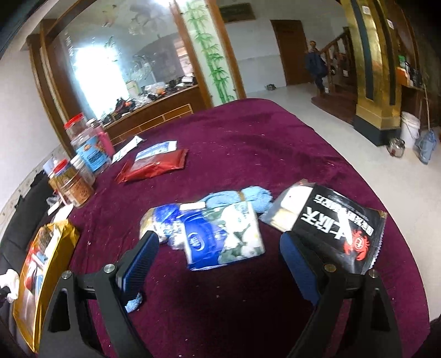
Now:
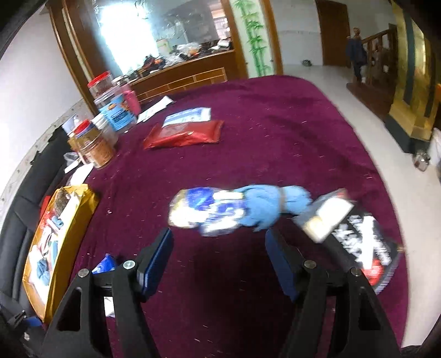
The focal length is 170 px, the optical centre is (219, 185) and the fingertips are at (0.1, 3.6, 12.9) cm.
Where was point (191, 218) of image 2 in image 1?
[160, 232]
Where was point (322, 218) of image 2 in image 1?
[286, 208]
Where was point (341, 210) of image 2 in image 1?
[304, 195]
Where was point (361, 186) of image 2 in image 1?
[326, 174]
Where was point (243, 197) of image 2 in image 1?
[206, 205]
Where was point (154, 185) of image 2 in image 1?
[128, 214]
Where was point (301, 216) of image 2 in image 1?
[267, 213]
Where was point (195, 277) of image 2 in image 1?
[171, 292]
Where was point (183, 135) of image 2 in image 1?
[152, 165]
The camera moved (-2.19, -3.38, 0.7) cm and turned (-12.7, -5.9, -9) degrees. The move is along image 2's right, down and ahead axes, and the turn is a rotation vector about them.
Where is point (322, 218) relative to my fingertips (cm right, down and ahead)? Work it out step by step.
In image 1: (286, 208)
Lens distortion: too large to triangulate
Depth by eye ≈ 14.9 cm
Right of the camera ≈ 10.5 cm
Down from the camera ≈ 3.4 cm
From the fingertips = (right, down, depth) - fingertips = (10.5, 3.4, 14.9) - (0.1, 3.6, 12.9) = (10.4, -0.2, 2.0) cm
Would closing now pinch that exact spot? no
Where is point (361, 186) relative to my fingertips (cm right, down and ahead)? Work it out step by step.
In image 1: (326, 174)
Lens distortion: large, but it mostly cancels out here
With the camera's turn undone = (326, 174) rotated by (12.7, 5.9, 9) degrees = (360, 153)
Parallax in y = 153 - 186 = -33 px
Pixels from centre = 153 - 185 = -32 px
Depth = (focal length × move down - pixels from centre × move ahead) / parallax = (170 × (-3.38) - (-32) × 0.7) / (-33) = (-574.6 - (-22.4)) / (-33) = -552.2 / (-33) = 16.7 cm
Right of the camera ≈ 18.9 cm
Down from the camera ≈ 0.2 cm
From the fingertips = (right, down, depth) - fingertips = (18.9, 0.2, 16.7) - (0.1, 3.6, 12.9) = (18.8, -3.4, 3.8) cm
Would closing now pinch that exact spot? no
